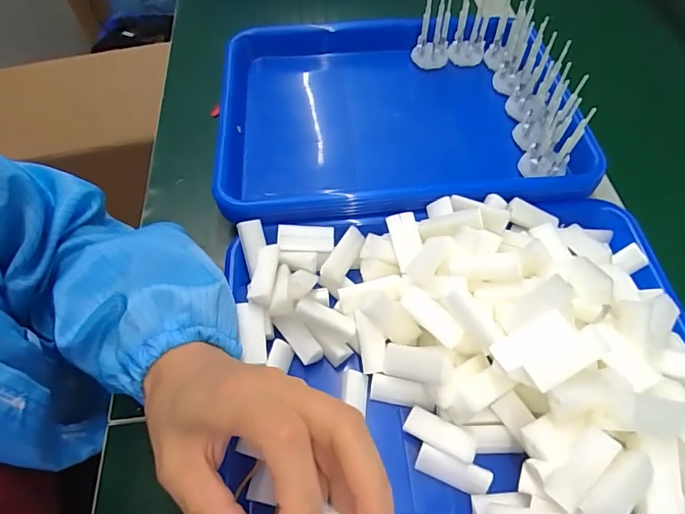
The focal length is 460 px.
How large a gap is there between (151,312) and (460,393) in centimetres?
18.8

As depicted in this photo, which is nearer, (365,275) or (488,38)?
(365,275)

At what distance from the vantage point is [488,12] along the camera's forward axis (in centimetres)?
47.4

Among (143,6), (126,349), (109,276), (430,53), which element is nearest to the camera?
(126,349)

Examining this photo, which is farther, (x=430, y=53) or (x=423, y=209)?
(x=430, y=53)

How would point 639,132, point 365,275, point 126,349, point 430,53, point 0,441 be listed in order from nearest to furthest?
point 0,441
point 126,349
point 365,275
point 430,53
point 639,132

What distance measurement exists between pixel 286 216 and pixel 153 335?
14.9 centimetres

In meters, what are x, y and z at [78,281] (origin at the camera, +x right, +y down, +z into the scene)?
(-0.169, 0.016, 0.293)

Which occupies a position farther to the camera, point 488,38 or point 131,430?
point 488,38

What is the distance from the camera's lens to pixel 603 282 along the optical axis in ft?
0.934

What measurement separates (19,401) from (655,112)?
2090 millimetres

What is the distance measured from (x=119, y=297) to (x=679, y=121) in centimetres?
202.7

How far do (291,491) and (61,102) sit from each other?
88.9 centimetres

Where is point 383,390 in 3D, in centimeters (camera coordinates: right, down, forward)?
(2.9, 9.2, 31.7)

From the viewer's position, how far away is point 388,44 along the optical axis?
19.52 inches

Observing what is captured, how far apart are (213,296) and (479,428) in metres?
0.191

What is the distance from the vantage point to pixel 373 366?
0.315 metres

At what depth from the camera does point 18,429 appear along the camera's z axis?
224mm

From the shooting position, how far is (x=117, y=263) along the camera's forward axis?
0.986ft

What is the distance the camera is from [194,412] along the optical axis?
0.664ft

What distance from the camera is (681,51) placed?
5.198 ft

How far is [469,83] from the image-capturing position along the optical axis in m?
0.481

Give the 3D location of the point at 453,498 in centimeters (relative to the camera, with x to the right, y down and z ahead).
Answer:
(7.0, 15.2, 28.8)
